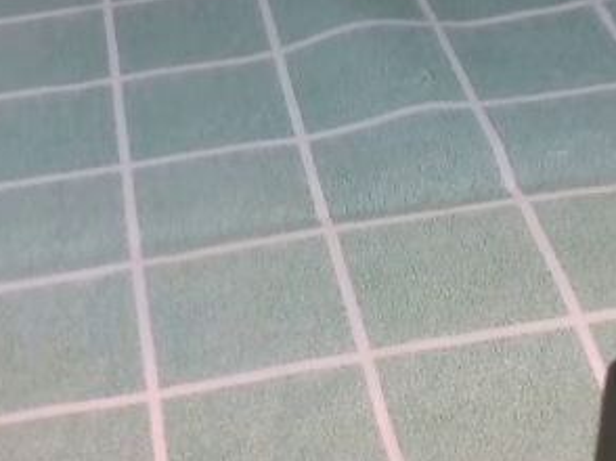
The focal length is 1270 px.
A straight line from the surface at (472, 210) to the green checked cloth at (74, 187) would be 4.0 in long.
The range from the camera to the surface at (107, 195) is 12.6 in.
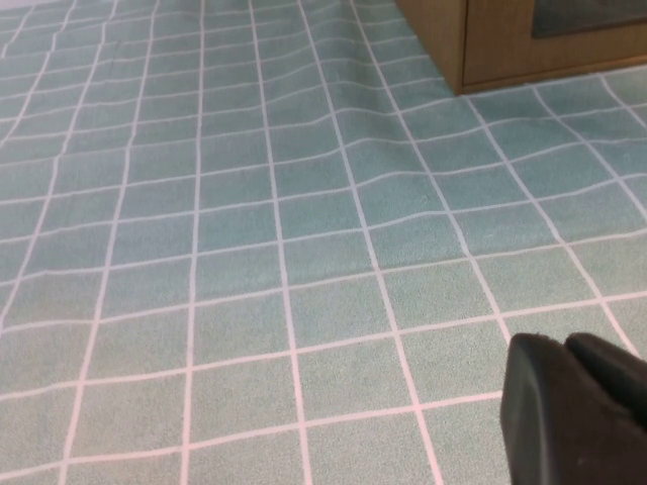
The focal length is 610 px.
A straight line from the surface at (31, 167) to the surface at (393, 144) would be 9.4 in long.
The range from the camera to the box at (516, 39) is 16.0 in.
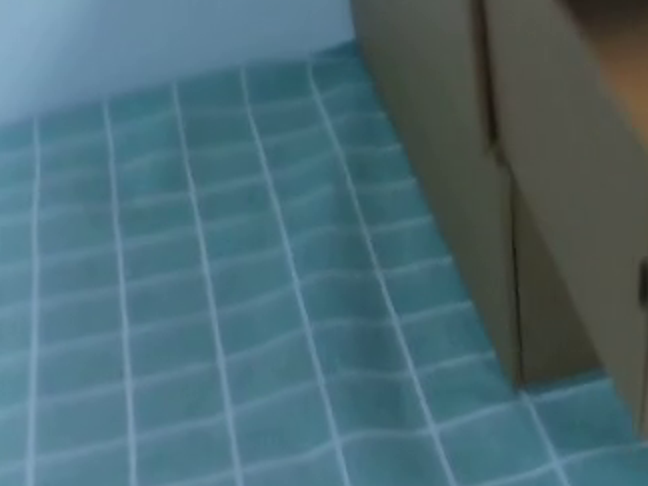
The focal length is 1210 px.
A straight line from the surface at (325, 281) to the surface at (437, 39) would be 6.7 in long.
The range from the camera to the surface at (221, 311) is 25.4 in.
